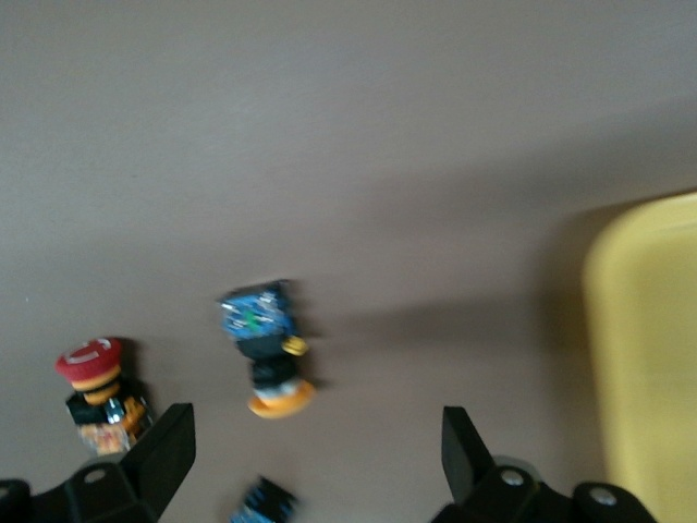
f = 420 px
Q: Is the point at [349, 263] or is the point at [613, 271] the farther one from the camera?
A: the point at [349, 263]
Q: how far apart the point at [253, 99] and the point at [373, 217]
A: around 9.4cm
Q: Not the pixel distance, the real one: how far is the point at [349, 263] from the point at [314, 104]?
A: around 9.2cm
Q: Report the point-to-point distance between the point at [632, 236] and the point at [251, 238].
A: around 20.4cm
